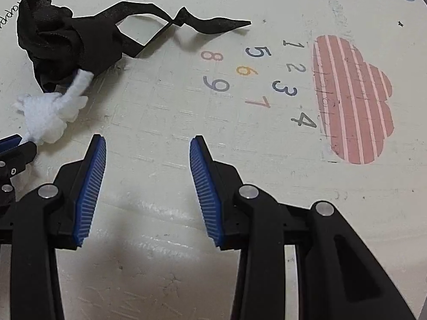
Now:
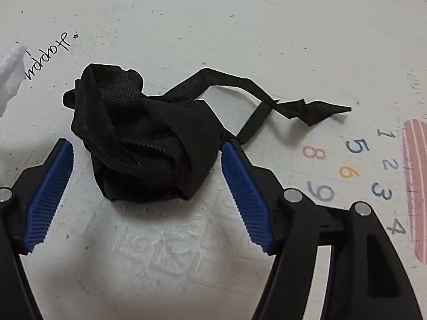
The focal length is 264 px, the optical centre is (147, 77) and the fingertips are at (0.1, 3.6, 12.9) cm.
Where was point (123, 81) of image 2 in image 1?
[47, 5]
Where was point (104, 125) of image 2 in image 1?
[33, 31]
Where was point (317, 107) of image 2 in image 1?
[217, 22]
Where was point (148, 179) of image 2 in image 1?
[58, 58]
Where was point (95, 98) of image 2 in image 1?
[28, 17]
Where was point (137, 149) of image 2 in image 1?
[50, 39]
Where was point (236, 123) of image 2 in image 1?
[145, 38]
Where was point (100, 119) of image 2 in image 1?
[30, 28]
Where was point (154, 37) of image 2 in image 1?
out of view
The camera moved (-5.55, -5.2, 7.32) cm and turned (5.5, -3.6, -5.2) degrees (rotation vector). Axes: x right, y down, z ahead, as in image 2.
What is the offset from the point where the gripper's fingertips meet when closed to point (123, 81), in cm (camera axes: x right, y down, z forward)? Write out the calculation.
Match in image 1: (47, 5)
Lens distortion: too large to triangulate
Estimated depth ≈ 15.1 cm
Right of the camera = (x - centre x) * depth / focal length = (123 - 147) * 15.1 / 264 = -1.4 cm
Down from the camera = (y - centre y) * depth / focal length = (81 - 77) * 15.1 / 264 = 0.2 cm
From the fingertips = (right, down, depth) - fingertips = (-1.4, 0.2, 15.1) - (0.1, 3.6, 12.9) = (-1.5, -3.4, 2.2) cm
Would closing now pinch that exact spot? no
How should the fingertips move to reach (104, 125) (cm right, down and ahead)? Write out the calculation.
Match in image 1: (33, 31)
Lens distortion: too large to triangulate
Estimated depth ≈ 12.3 cm
Right of the camera = (x - centre x) * depth / focal length = (104 - 147) * 12.3 / 264 = -2.0 cm
Down from the camera = (y - centre y) * depth / focal length = (125 - 77) * 12.3 / 264 = 2.2 cm
From the fingertips = (right, down, depth) - fingertips = (-2.0, 2.2, 12.3) - (0.1, 3.6, 12.9) = (-2.1, -1.4, -0.6) cm
Would closing now pinch that exact spot? maybe
